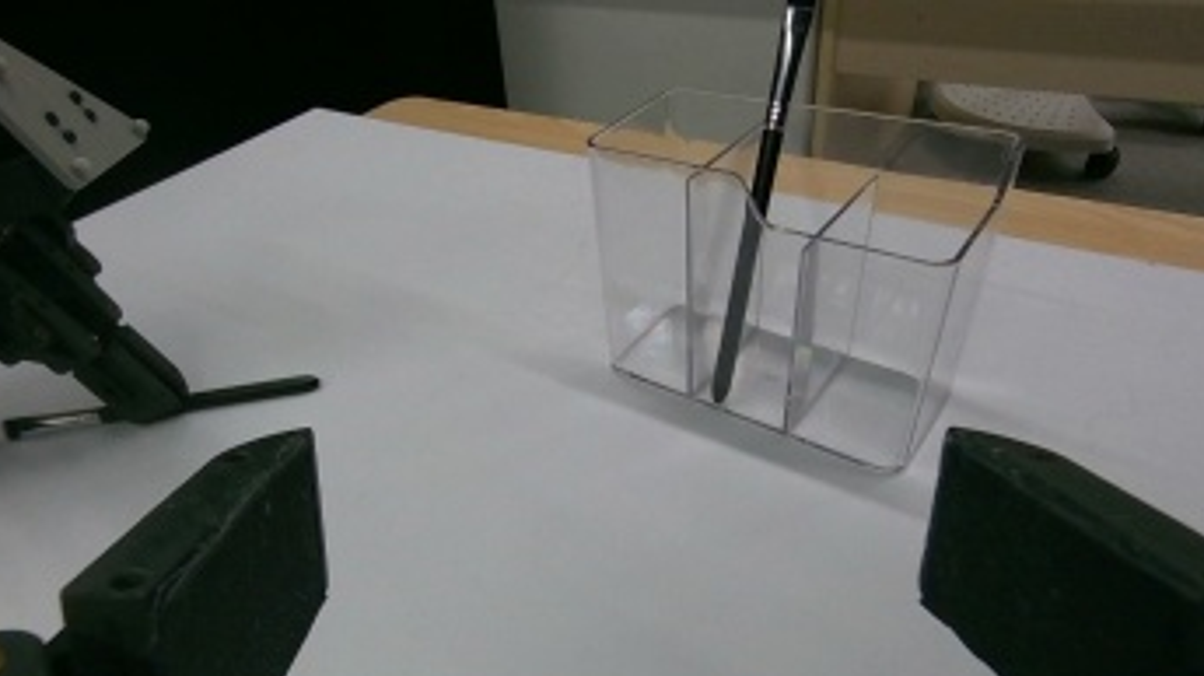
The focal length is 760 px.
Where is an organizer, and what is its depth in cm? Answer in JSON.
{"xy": [887, 183], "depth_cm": 26.4}
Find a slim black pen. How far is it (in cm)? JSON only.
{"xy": [740, 309], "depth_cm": 26.5}
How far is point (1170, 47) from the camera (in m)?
1.101
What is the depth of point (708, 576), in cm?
24.6
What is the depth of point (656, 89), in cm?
157.1
